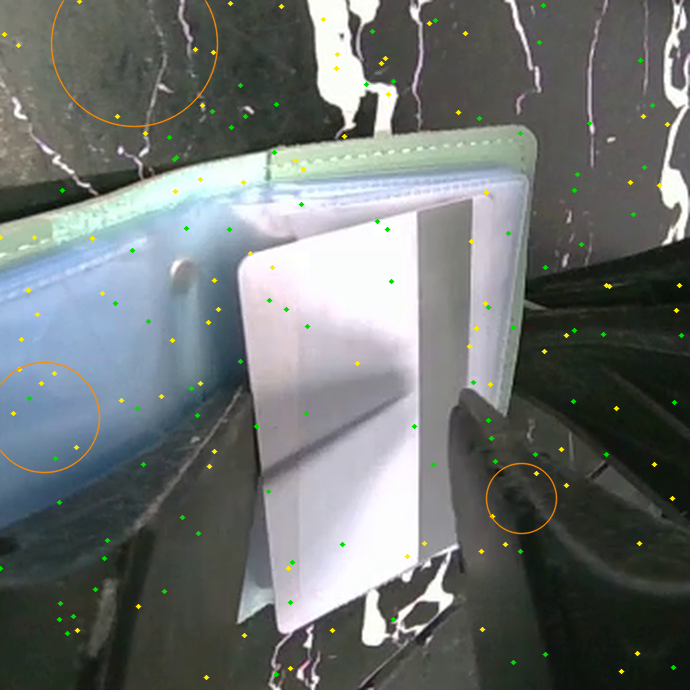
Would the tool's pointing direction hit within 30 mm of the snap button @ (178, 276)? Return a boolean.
false
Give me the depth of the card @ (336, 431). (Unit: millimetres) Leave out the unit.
149
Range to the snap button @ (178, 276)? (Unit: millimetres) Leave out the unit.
124
